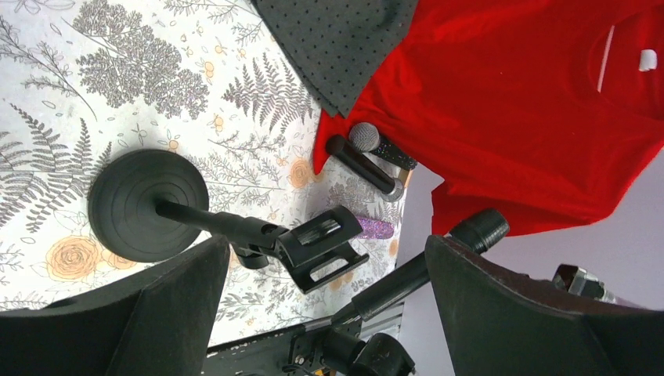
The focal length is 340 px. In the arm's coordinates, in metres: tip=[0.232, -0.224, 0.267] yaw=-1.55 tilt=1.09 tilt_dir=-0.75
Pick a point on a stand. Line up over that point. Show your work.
Stand: pixel (148, 215)
Spot straight below the gripper: (107, 182)
Error right in the picture ≈ 0.028 m
Error up in the picture ≈ -0.035 m
Picture right, in the arm's axes = (cos(yaw), sin(yaw)) = (cos(-1.55), sin(-1.55)) = (0.021, -1.000)
Picture up, in the arm's axes = (-sin(yaw), cos(yaw)) = (1.000, 0.021)
Move = error right × picture right + error up × picture up = 0.028 × (0.021, -1.000) + (-0.035) × (1.000, 0.021) = (-0.034, -0.029) m
Goal = tip + move = (0.232, -0.224) + (-0.034, -0.029) = (0.198, -0.253) m
Distance to move = √((-0.034)² + (-0.029)²) = 0.045 m
Lined up before the move (within 0.02 m)? 0.045 ≥ 0.02, so no
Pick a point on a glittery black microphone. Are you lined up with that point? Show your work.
Glittery black microphone: pixel (369, 141)
Spot straight below the gripper: (107, 182)
Error right in the picture ≈ 0.375 m
Error up in the picture ≈ 0.026 m
Picture right, in the arm's axes = (cos(yaw), sin(yaw)) = (cos(-1.55), sin(-1.55)) = (0.021, -1.000)
Picture up, in the arm's axes = (-sin(yaw), cos(yaw)) = (1.000, 0.021)
Move = error right × picture right + error up × picture up = 0.375 × (0.021, -1.000) + 0.026 × (1.000, 0.021) = (0.034, -0.374) m
Goal = tip + move = (0.232, -0.224) + (0.034, -0.374) = (0.266, -0.598) m
Distance to move = √(0.034² + (-0.374)²) = 0.376 m
Lined up (within 0.02 m)? 0.376 ≥ 0.02, so no
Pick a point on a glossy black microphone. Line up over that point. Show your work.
Glossy black microphone: pixel (340, 148)
Spot straight below the gripper: (107, 182)
Error right in the picture ≈ 0.309 m
Error up in the picture ≈ 0.018 m
Picture right, in the arm's axes = (cos(yaw), sin(yaw)) = (cos(-1.55), sin(-1.55)) = (0.021, -1.000)
Picture up, in the arm's axes = (-sin(yaw), cos(yaw)) = (1.000, 0.021)
Move = error right × picture right + error up × picture up = 0.309 × (0.021, -1.000) + 0.018 × (1.000, 0.021) = (0.024, -0.309) m
Goal = tip + move = (0.232, -0.224) + (0.024, -0.309) = (0.256, -0.533) m
Distance to move = √(0.024² + (-0.309)²) = 0.310 m
Lined up before the move (within 0.02 m)? 0.310 ≥ 0.02, so no
